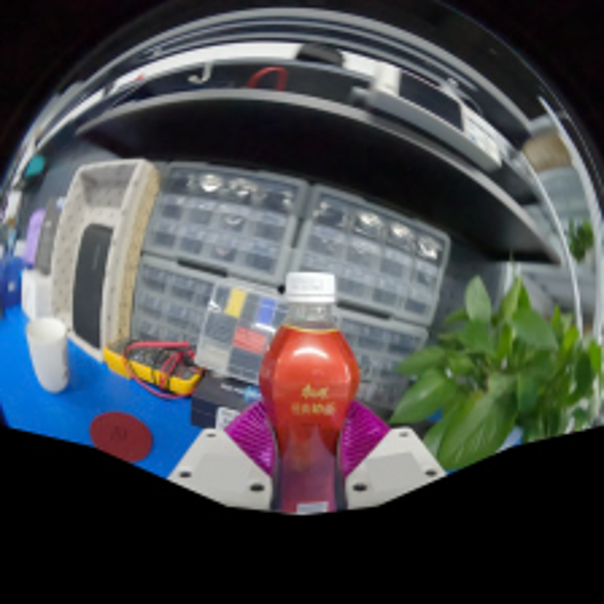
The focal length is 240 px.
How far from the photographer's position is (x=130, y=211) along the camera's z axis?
0.28 meters

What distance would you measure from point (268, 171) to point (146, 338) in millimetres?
459

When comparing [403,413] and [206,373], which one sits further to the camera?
[206,373]

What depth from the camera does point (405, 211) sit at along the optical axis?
502 millimetres

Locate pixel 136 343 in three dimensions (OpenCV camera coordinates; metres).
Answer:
(-0.281, 0.072, 0.316)

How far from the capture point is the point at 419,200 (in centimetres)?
41.2

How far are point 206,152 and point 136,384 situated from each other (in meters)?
0.50

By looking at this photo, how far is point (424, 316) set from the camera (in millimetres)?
400

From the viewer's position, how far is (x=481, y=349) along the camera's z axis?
0.678 feet

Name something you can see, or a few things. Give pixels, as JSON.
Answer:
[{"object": "blue tabletop", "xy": [68, 424]}, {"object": "white cup", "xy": [49, 351]}, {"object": "red bottle", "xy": [311, 405]}, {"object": "leafy green plant", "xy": [502, 368]}]

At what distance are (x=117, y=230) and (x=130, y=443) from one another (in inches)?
11.93

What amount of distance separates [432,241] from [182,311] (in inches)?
18.69

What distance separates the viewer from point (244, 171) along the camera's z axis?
0.35m

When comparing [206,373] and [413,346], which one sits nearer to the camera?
[206,373]

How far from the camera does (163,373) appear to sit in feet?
0.96

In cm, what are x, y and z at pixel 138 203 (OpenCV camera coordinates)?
(-27.5, -16.2, 29.5)

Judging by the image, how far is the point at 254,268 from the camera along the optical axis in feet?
1.23
